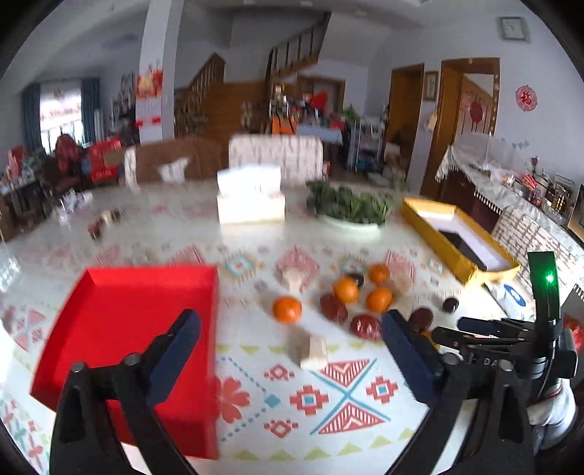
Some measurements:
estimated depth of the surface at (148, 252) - 350 millimetres
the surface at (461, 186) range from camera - 1313 millimetres
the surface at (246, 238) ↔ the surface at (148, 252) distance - 190 millimetres
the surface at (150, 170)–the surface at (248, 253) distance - 761 millimetres
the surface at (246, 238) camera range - 411 millimetres
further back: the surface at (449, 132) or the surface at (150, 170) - the surface at (449, 132)
